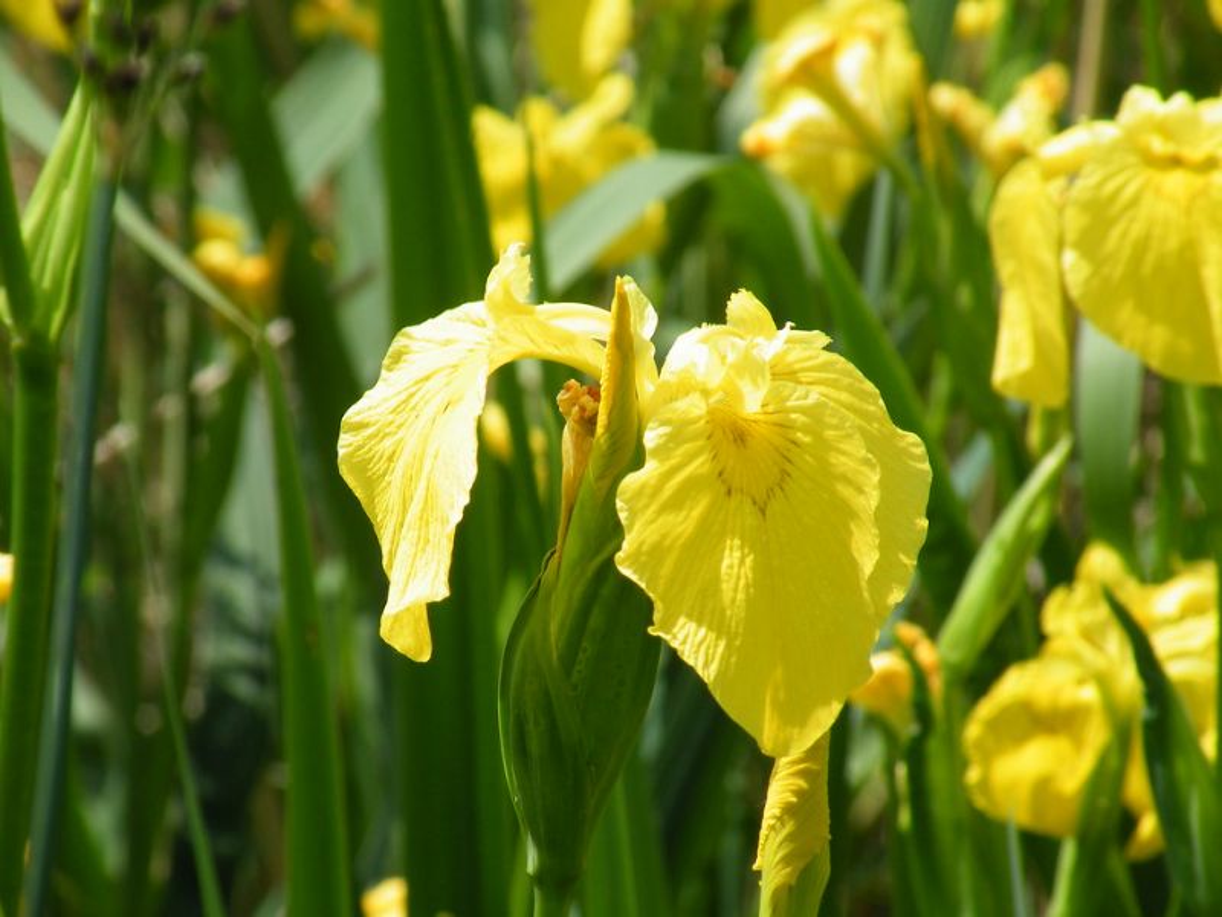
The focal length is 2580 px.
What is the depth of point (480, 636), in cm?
51.9
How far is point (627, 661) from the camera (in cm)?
37.3
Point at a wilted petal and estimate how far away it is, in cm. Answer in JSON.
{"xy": [440, 430], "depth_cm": 36.8}
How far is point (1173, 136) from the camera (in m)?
0.522
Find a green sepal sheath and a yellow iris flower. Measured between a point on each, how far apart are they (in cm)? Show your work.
Green sepal sheath: pixel (578, 650), depth ≈ 37.3 cm
Yellow iris flower: pixel (692, 495), depth ≈ 35.2 cm
Difference across the image ≈ 2.8 cm
Depth difference = 37.3 - 35.2 = 2.1 cm
Distance = √(difference across the image² + depth difference²) = √(2.8² + 2.1²) = 3.5 cm
